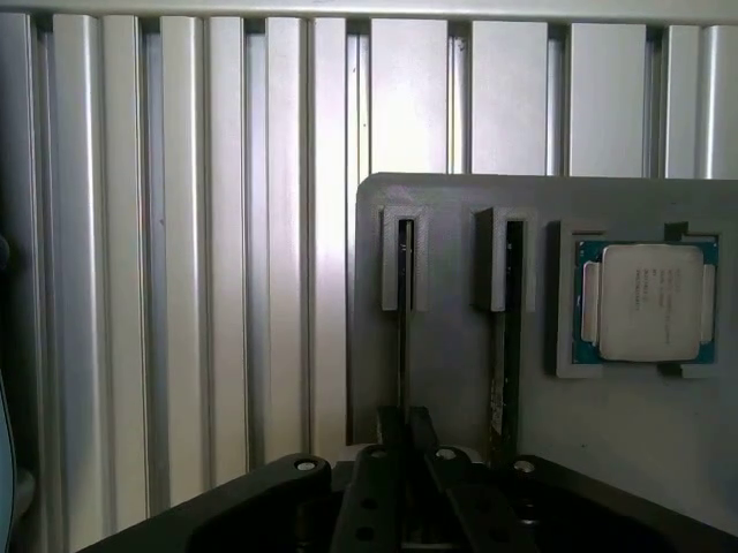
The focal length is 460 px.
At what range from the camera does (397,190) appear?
0.170m

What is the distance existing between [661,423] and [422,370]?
0.315 ft

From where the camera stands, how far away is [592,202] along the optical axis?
0.171 metres

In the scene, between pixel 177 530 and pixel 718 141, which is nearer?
pixel 177 530

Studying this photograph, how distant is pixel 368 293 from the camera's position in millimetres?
171

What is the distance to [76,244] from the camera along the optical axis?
170 mm

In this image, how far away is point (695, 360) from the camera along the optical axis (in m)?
0.164

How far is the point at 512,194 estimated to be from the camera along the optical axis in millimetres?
170

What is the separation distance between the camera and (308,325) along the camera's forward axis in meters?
0.176

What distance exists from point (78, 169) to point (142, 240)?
0.115ft

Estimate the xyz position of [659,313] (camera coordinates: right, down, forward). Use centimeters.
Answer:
(10.3, 1.1, 15.9)

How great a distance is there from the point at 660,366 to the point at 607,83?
0.368ft

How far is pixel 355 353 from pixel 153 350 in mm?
78

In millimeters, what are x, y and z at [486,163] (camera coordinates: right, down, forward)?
(45, -46, 174)

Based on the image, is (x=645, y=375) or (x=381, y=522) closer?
(x=381, y=522)

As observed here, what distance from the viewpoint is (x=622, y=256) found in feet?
0.519
